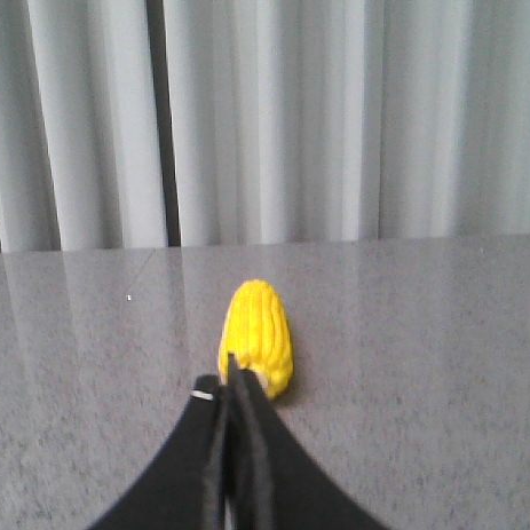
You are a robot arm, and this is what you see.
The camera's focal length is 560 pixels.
Query: the depth at the corn at (256, 334)? Report lengths in mm.
Result: 383 mm.
Query: State whether the corn at (256, 334) appears left or right of the gripper.
Result: Right.
